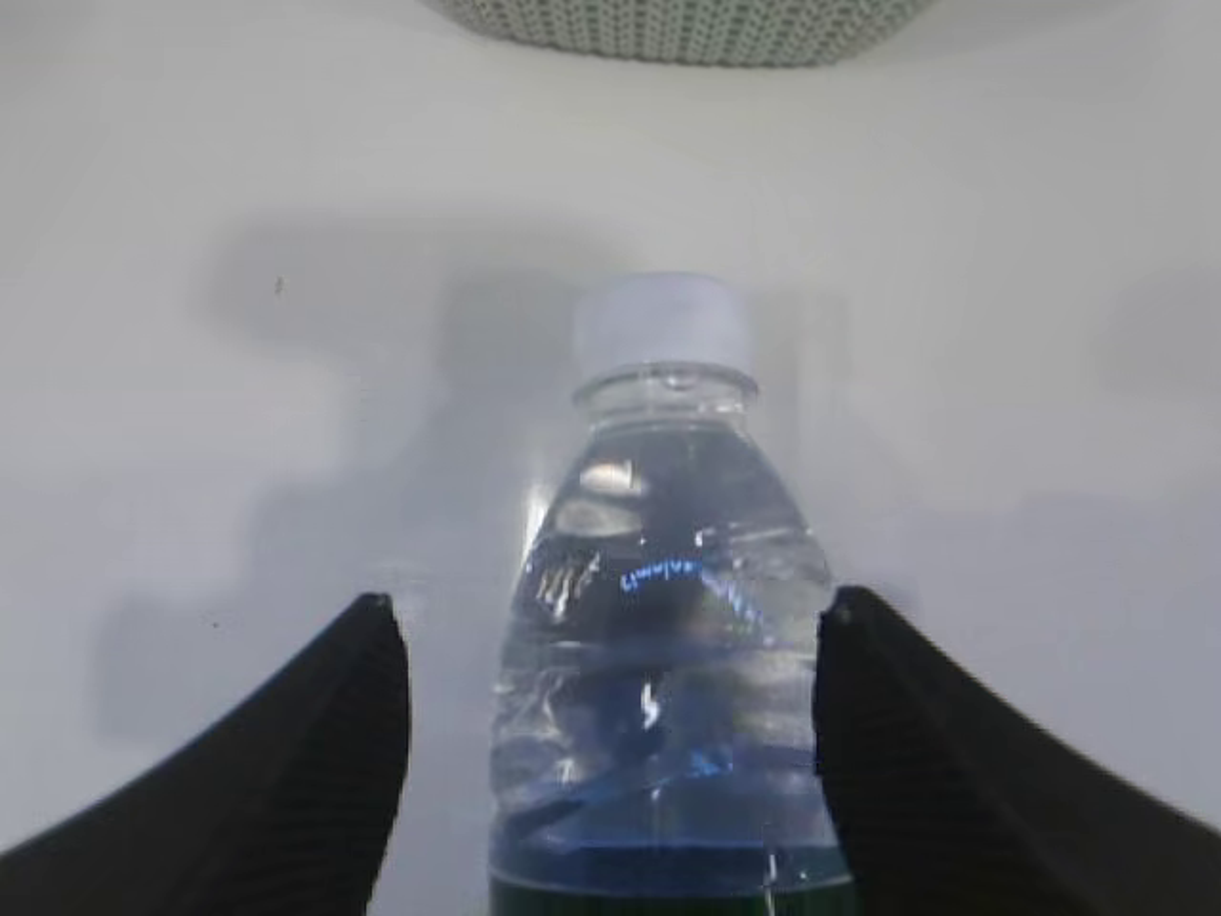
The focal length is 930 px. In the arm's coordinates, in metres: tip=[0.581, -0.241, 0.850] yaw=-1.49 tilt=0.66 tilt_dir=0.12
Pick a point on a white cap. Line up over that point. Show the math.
White cap: at (714, 334)
Going straight down, the gripper lands at: (608, 626)
Offset right in the picture ~ 0.023 m
Offset up in the picture ~ 0.059 m
Picture right, in the arm's axes = (cos(yaw), sin(yaw)) = (cos(-1.49), sin(-1.49)) = (0.081, -0.997)
Picture up, in the arm's axes = (-sin(yaw), cos(yaw)) = (0.997, 0.081)
Move = offset right * picture right + offset up * picture up = 0.023 * (0.081, -0.997) + 0.059 * (0.997, 0.081) = (0.061, -0.018) m
New position = tip + move = (0.581, -0.241) + (0.061, -0.018) = (0.642, -0.259) m
Distance to move = sqrt(0.061**2 + (-0.018)**2) = 0.064 m
Lined up already (within 0.02 m)? 0.064 >= 0.02, so no
